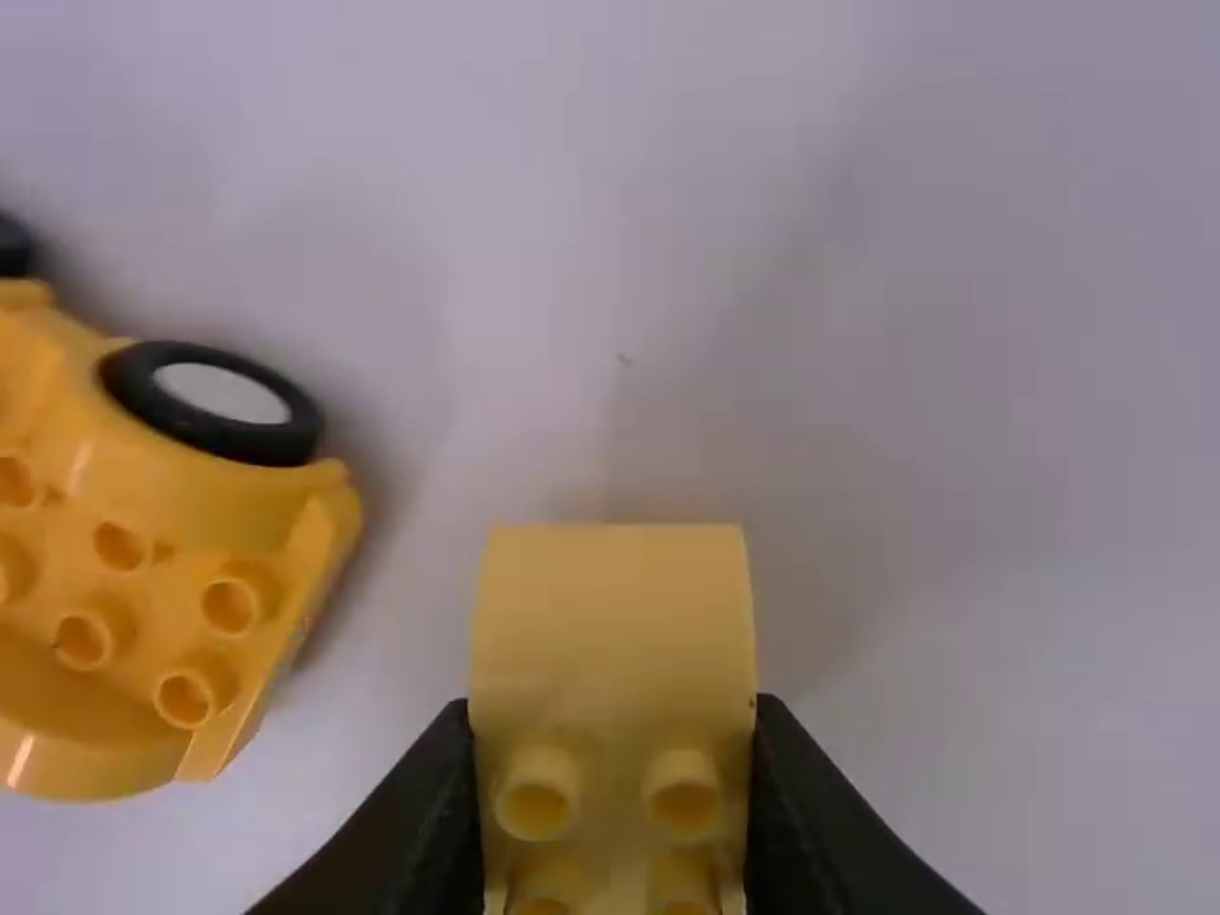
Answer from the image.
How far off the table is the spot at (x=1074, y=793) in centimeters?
It's 0.0 centimeters up.
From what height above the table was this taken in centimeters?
It's 10.5 centimeters up.
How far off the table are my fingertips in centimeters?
The drop is 2.2 centimeters.
